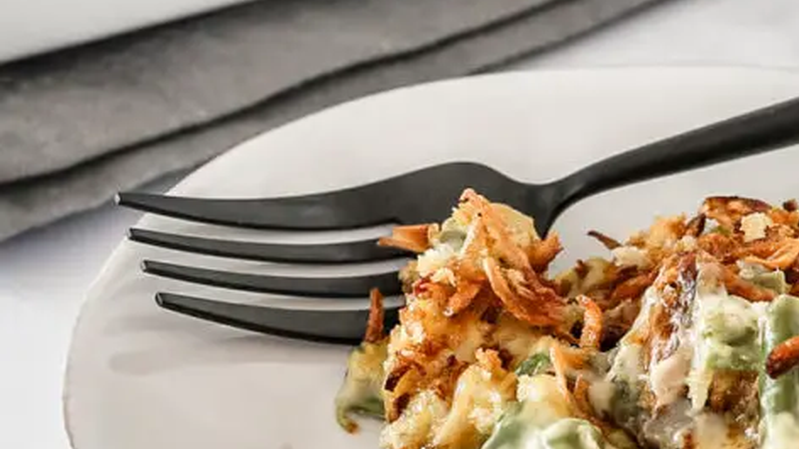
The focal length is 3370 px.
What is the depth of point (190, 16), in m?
0.701
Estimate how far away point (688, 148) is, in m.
0.603
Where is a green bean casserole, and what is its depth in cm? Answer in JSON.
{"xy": [688, 431], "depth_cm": 52.1}
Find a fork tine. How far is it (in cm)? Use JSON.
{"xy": [275, 207], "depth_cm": 59.4}
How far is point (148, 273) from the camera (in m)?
0.576
